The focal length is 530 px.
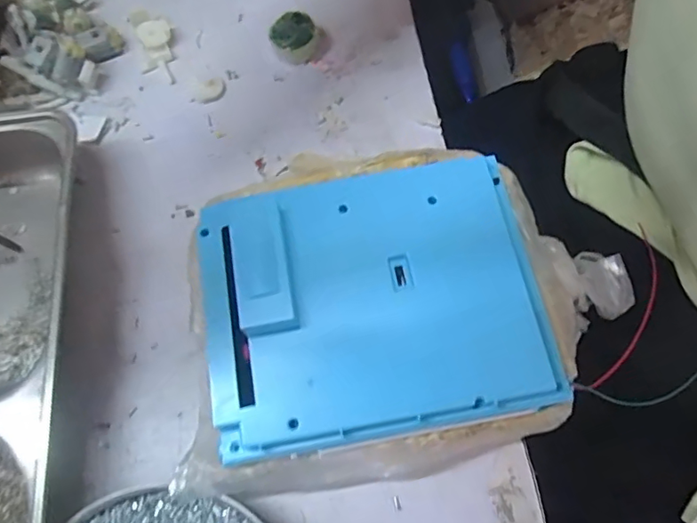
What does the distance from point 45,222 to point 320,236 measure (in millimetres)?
189

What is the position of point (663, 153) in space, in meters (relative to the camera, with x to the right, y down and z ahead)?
(0.138, -0.047, 0.232)

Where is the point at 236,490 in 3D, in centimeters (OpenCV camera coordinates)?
(-5.1, 10.5, 24.4)

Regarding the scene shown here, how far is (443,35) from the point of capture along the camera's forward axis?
1.029m

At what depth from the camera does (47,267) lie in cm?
32.0

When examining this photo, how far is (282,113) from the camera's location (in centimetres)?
35.5

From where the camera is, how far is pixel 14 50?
36.2 cm

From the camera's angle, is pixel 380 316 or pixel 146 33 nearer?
pixel 380 316

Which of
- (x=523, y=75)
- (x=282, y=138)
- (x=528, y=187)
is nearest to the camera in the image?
(x=282, y=138)

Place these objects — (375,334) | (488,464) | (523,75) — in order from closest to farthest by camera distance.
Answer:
(375,334), (488,464), (523,75)

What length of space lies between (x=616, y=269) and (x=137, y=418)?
0.262 meters

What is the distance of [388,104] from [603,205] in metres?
0.156

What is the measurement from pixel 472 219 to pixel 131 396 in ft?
0.680

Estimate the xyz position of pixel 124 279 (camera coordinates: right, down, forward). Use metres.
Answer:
(-0.134, 0.011, 0.316)

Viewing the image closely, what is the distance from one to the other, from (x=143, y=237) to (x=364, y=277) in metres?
0.155

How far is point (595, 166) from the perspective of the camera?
358 millimetres

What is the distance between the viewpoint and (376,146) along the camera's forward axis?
1.125 feet

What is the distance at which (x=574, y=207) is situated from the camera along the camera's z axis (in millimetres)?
390

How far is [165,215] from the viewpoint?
0.332m

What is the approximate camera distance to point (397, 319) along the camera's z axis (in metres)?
0.244

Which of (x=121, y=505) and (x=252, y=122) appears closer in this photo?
(x=121, y=505)

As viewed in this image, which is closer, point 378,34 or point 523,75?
point 378,34

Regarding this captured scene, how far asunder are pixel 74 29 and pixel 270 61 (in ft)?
0.450
